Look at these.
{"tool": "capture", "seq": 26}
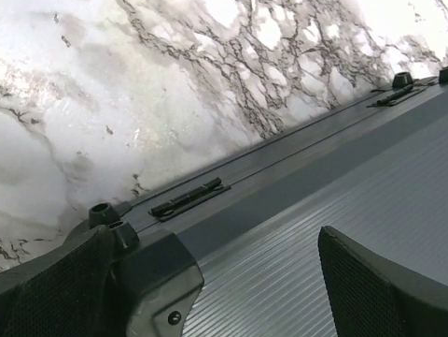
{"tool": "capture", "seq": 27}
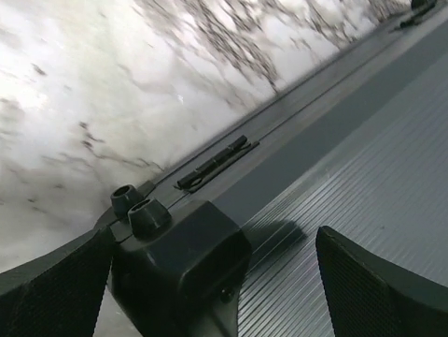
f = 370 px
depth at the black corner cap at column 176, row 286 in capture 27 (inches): 4.7
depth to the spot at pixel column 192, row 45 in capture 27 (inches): 9.0
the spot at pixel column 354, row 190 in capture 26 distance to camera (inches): 8.0
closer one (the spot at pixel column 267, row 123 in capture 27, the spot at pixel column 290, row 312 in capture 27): spot at pixel column 290, row 312 in capture 27
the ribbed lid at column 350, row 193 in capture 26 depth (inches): 7.9
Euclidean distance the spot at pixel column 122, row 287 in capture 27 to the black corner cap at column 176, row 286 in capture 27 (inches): 1.2
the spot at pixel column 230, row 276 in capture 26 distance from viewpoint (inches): 6.4
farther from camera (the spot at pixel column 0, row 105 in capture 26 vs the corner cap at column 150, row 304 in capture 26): spot at pixel column 0, row 105 in capture 26
